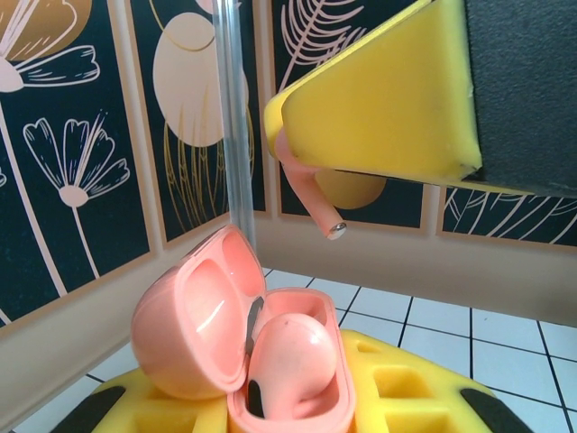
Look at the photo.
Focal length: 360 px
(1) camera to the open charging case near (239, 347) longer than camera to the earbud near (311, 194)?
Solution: No
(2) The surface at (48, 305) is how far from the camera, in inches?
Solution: The depth is 19.1in.
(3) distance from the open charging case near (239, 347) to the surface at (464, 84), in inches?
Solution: Best guess: 2.5in.
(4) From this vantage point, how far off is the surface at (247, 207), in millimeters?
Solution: Around 858mm.
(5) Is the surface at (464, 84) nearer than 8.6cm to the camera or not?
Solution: Yes
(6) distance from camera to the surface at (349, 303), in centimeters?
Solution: Around 66.1cm.
